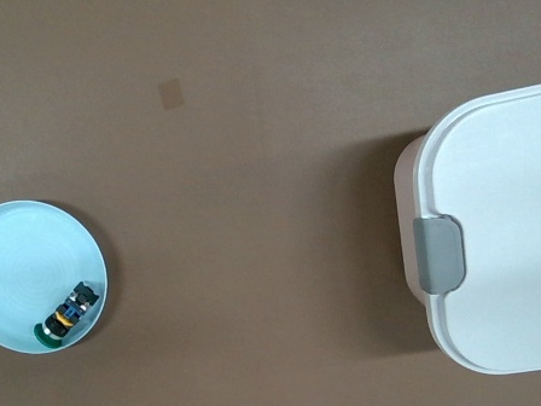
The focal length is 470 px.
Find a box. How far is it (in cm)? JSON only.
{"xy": [515, 231], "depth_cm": 38.0}
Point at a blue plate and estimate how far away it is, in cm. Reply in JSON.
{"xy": [13, 261], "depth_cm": 56.7}
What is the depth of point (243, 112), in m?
0.524
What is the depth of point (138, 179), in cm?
54.4
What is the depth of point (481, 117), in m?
0.367
